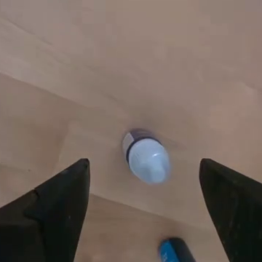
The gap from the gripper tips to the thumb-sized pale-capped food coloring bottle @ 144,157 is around 1.0 centimeters.
